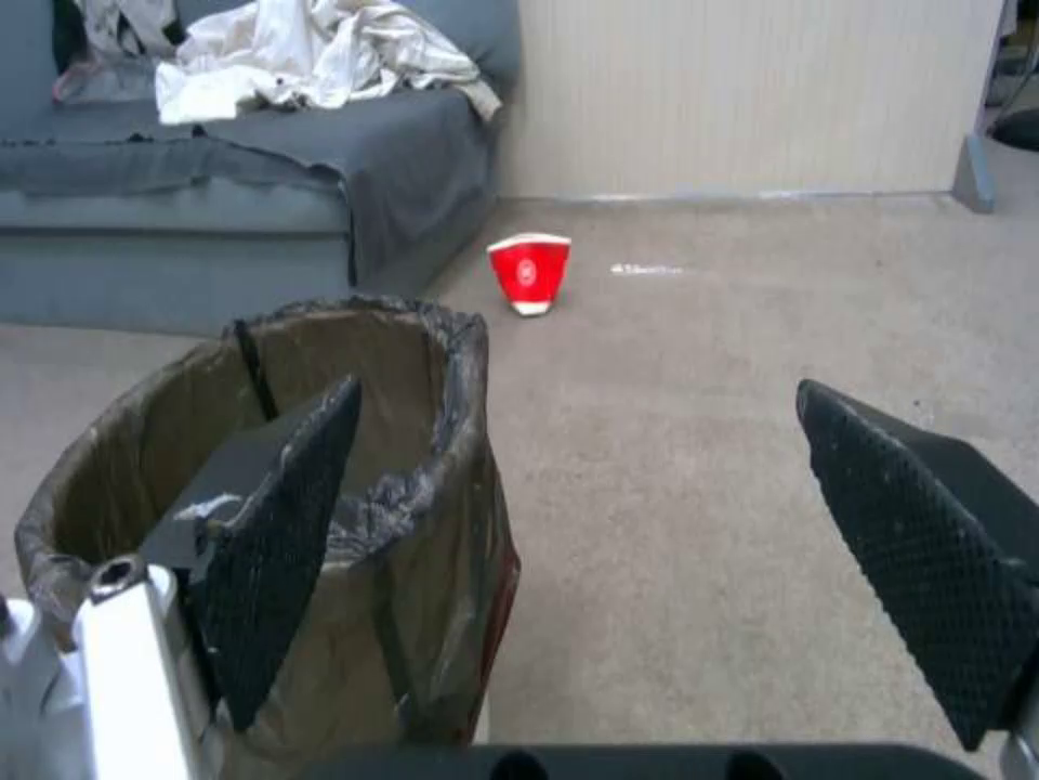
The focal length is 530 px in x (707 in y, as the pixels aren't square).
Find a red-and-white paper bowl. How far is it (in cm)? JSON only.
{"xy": [529, 272], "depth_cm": 97.0}
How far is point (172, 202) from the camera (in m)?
0.92
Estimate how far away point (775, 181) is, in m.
1.34
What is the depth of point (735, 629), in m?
0.47
